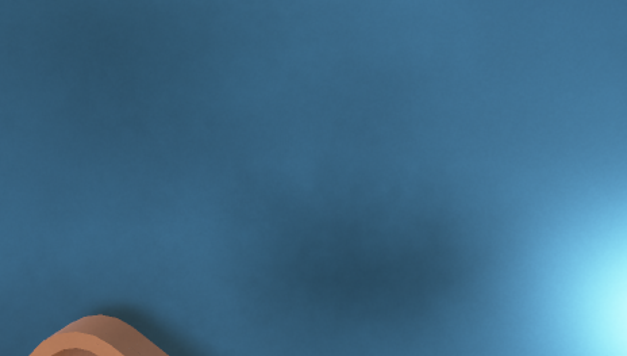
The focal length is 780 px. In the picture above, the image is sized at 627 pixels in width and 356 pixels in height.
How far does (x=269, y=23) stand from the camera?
0.776 ft

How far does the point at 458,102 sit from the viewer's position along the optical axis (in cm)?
23.4

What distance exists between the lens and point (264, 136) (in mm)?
239

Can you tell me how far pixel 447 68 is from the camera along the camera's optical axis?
0.768 feet

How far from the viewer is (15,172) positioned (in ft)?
0.804

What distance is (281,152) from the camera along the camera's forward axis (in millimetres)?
239

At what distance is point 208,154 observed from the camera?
0.789 feet

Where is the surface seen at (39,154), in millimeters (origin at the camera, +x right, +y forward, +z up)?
(-88, 244, 7)

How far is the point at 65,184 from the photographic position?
0.801ft

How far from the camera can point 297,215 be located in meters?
0.240

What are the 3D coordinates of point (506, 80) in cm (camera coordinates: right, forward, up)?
(5.6, 23.3, 2.8)
